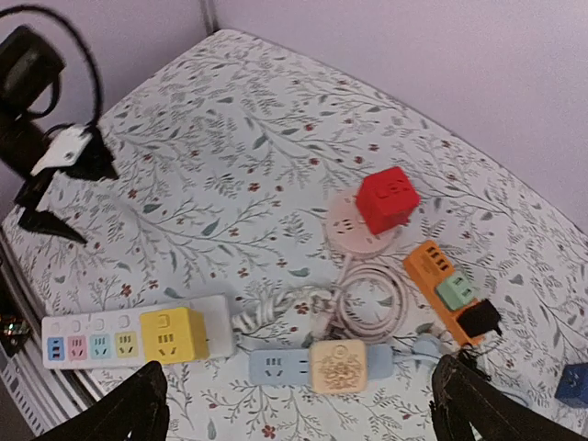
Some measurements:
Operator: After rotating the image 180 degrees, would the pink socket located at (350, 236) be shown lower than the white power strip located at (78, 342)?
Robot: yes
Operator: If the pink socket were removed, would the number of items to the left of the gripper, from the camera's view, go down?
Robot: no
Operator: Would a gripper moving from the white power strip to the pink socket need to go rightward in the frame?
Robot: yes
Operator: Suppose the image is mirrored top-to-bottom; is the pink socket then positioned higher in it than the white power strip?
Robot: no
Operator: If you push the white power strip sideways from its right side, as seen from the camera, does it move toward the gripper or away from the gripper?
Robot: away from the gripper
